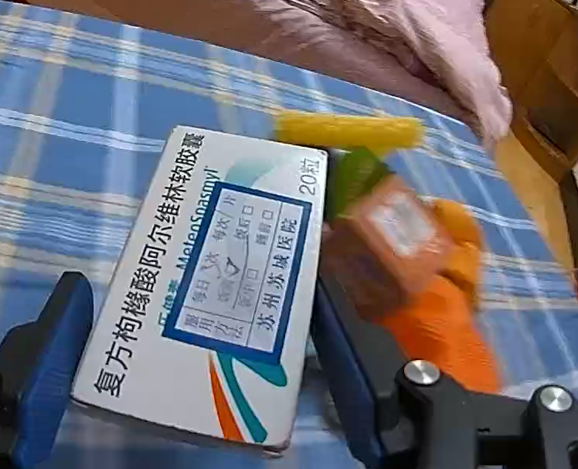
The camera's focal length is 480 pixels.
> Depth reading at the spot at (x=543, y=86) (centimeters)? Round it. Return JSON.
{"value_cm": 245}
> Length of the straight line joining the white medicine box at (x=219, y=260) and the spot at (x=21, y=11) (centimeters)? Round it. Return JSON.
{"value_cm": 28}
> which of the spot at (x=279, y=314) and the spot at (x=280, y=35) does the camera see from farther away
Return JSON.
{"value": "spot at (x=280, y=35)"}
